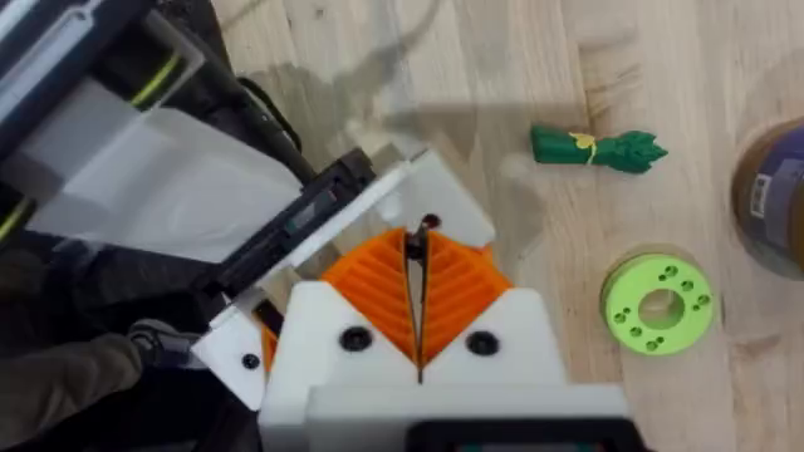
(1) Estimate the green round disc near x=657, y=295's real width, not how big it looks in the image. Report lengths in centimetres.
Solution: about 9.0 cm
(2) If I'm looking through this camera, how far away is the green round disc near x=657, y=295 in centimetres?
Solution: about 40.6 cm
